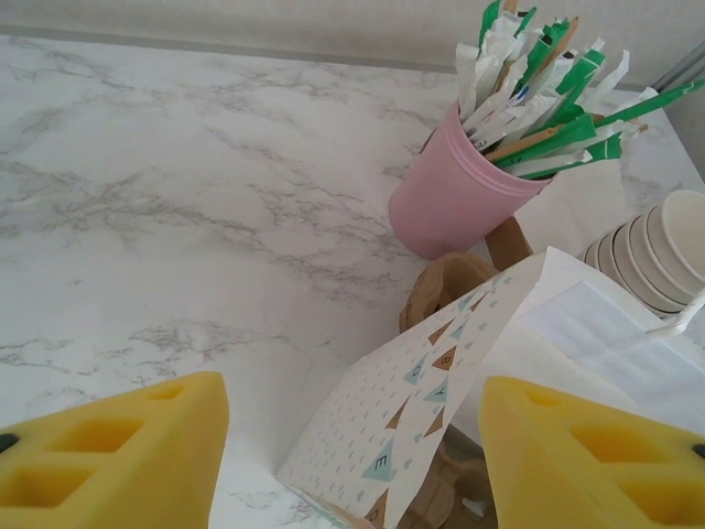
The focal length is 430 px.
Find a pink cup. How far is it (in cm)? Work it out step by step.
Pixel: (454, 197)
Edge pixels: (415, 162), (494, 226)
Apparent size = sqrt((494 - 415)^2 + (226 - 162)^2) = 102 px
Actual size ≈ 9.6 cm
Depth = focal length * actual size / apparent size = 430 * 9.6 / 102 = 40.5 cm
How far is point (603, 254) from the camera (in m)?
0.361
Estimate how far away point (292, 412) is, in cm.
36.8
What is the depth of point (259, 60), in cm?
51.7
